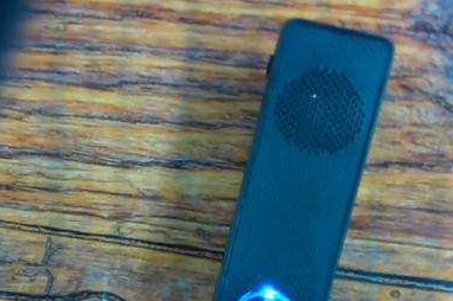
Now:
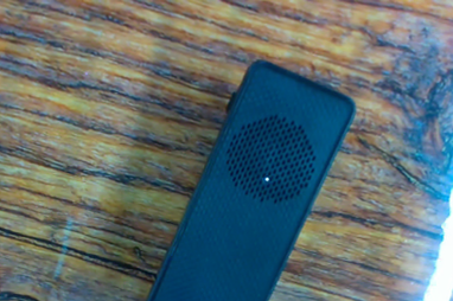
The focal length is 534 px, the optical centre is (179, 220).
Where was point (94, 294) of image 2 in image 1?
[166, 281]
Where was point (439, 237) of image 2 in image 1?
out of view
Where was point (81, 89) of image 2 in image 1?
[123, 86]
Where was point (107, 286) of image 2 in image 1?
[177, 271]
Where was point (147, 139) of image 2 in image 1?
[192, 122]
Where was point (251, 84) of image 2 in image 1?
[287, 43]
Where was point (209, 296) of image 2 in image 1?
[281, 257]
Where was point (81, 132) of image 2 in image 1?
[129, 126]
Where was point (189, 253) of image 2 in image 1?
[254, 217]
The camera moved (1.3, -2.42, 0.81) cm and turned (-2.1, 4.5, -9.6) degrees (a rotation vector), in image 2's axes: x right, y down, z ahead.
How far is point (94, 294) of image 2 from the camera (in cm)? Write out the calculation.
Match in image 1: (166, 281)
Lens distortion: small
Corrected for the turn = (166, 281) rotated by (2.1, -4.5, 9.6) degrees = (116, 255)
Parallax in y = 255 − 294 = -39 px
Pixels from centre = 255 − 220 = 35 px
Depth = (focal length × move down − pixels from centre × move ahead) ÷ parallax = (534 × (-2.42) − 35 × 0.81) ÷ (-39) = (-1292.28 − 28.35) ÷ (-39) = -1320.63 ÷ (-39) = 33.9 cm
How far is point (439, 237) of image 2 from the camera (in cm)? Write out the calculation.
Match in image 1: out of view, so can't triangulate
Depth ≈ 34.8 cm
